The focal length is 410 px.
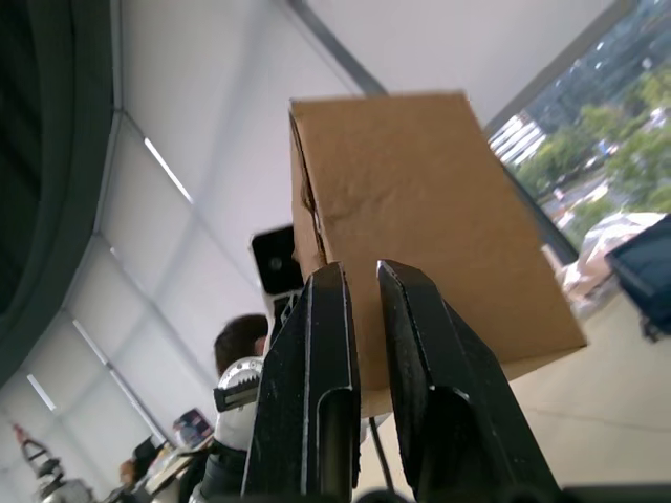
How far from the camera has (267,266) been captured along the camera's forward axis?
0.836 ft

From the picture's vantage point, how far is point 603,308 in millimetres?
571

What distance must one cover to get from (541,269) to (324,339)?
0.078m

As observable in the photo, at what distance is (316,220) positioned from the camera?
4.60 inches

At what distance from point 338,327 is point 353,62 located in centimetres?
120.9

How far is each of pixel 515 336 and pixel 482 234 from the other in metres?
0.031

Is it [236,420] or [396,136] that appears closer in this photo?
[396,136]

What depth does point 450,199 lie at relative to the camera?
0.122 meters

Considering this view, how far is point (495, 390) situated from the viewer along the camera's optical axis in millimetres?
62

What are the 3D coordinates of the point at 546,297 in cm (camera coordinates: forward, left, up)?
(11.1, -5.8, -1.3)

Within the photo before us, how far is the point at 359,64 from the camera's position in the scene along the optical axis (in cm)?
114.0

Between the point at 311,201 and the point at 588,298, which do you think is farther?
the point at 588,298

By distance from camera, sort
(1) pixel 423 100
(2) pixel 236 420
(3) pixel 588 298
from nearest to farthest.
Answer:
1. (1) pixel 423 100
2. (2) pixel 236 420
3. (3) pixel 588 298

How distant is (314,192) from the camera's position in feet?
0.389

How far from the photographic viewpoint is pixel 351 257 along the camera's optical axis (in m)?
0.112

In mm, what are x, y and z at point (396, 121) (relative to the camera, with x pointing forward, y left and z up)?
(132, -20, 42)

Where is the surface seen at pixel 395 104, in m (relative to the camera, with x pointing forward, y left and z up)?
(0.140, -0.021, 0.050)

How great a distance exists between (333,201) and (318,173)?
0.010 meters

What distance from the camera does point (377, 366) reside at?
0.097 meters

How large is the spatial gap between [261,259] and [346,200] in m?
0.148

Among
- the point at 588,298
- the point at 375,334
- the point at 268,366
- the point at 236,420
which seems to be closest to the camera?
the point at 268,366

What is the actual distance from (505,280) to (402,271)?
0.040 m

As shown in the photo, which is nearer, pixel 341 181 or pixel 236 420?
pixel 341 181
